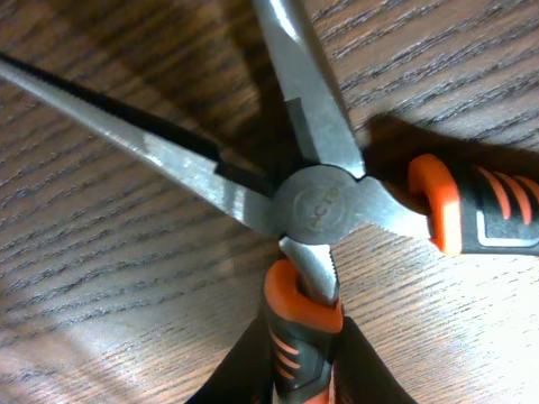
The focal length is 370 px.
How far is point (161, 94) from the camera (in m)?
0.067
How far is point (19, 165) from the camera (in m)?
0.071
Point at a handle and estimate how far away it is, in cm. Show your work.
Position in the image: (305, 323)
Edges: (270, 333), (340, 330)
Span in the image = sqrt((340 - 270)**2 + (333 - 330)**2) = 70 px
Physical span ~ 1.4 cm
Depth = focal length * physical span / span in the image = 370 * 1.4 / 70 = 7.4 cm
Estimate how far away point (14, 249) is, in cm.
8.0
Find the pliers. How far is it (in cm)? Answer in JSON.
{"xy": [498, 213], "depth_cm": 6.4}
